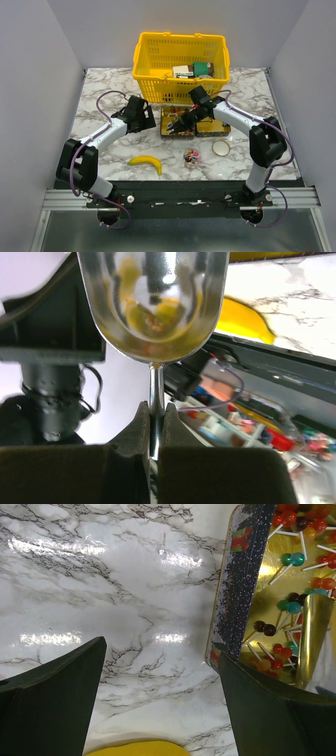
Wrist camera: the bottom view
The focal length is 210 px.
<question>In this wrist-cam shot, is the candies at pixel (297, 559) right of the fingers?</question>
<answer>Yes</answer>
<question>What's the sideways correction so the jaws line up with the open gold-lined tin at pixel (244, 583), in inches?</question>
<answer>2.7 in to the right</answer>
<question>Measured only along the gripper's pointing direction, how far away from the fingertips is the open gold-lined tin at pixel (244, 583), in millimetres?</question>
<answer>58 mm</answer>
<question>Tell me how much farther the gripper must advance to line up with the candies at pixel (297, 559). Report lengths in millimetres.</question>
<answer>110 mm</answer>
